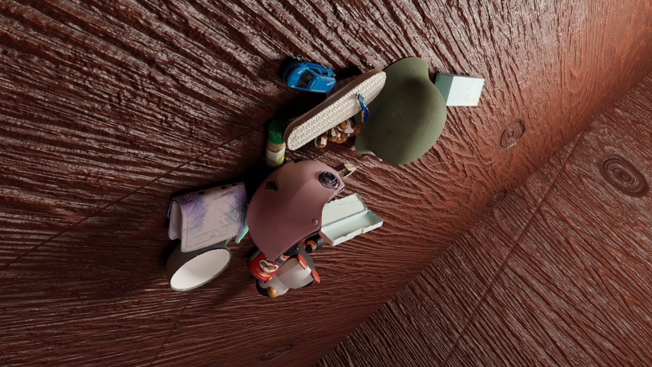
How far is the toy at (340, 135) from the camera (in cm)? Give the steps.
Endpoints: (315, 147), (359, 123)
True size ≈ 11.0 cm
Apparent size = √((359 − 315)² + (147 − 123)²) = 50 px
Focal length ≈ 470 px
Distance = focal length × true size ÷ apparent size = 470 × 11.0 ÷ 50 = 103.4 cm
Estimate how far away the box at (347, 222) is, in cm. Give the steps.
Endpoints: (319, 234), (372, 212)
True size ≈ 16.7 cm
Apparent size = √((372 − 319)² + (234 − 212)²) = 57 px
Distance = focal length × true size ÷ apparent size = 470 × 16.7 ÷ 57 = 137.7 cm
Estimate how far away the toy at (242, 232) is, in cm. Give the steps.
Endpoints: (246, 220), (224, 244)
True size ≈ 7.8 cm
Apparent size = √((246 − 224)² + (244 − 220)²) = 33 px
Distance = focal length × true size ÷ apparent size = 470 × 7.8 ÷ 33 = 111.1 cm
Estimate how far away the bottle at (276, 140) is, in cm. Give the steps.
Endpoints: (277, 119), (274, 167)
True size ≈ 9.7 cm
Apparent size = √((277 − 274)² + (167 − 119)²) = 48 px
Distance = focal length × true size ÷ apparent size = 470 × 9.7 ÷ 48 = 95.0 cm
